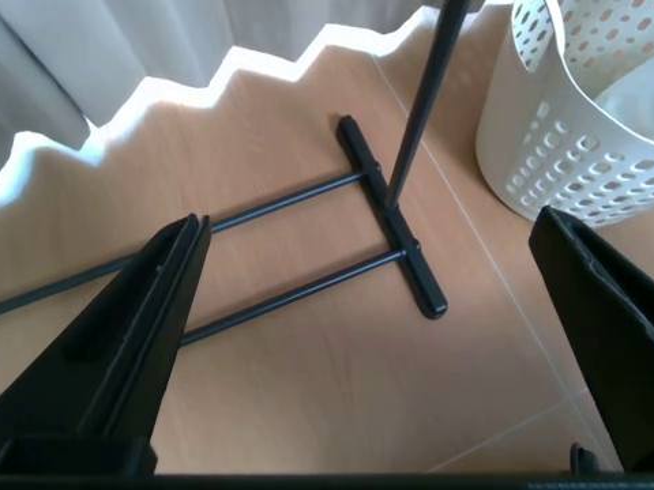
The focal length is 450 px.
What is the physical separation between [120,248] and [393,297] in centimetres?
47.1

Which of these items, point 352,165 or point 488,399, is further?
point 352,165

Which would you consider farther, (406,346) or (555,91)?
(406,346)

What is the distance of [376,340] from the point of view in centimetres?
71.2

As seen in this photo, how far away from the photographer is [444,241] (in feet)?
2.522

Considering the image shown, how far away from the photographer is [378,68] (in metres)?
0.899

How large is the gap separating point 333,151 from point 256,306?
1.052 ft

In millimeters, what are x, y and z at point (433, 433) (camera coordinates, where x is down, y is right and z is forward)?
(285, 160, 662)

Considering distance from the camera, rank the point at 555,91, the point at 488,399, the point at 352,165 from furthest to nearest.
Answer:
1. the point at 352,165
2. the point at 488,399
3. the point at 555,91

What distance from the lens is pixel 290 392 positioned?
686 mm

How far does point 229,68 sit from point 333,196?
345 mm

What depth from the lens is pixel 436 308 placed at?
2.294ft

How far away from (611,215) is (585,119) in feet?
0.771

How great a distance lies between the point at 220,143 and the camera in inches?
32.99

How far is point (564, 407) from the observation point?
672mm

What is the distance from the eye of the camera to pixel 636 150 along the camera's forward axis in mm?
489

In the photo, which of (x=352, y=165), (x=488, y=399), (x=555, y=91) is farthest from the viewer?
(x=352, y=165)

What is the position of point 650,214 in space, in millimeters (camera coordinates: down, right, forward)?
(-55, 581, 781)

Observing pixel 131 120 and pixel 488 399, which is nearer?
pixel 488 399

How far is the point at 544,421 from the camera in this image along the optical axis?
66.7 centimetres

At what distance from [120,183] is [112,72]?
0.189 metres

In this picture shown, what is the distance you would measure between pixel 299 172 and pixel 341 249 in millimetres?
168

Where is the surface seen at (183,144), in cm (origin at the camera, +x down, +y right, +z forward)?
(-18.7, -27.0, 83.6)
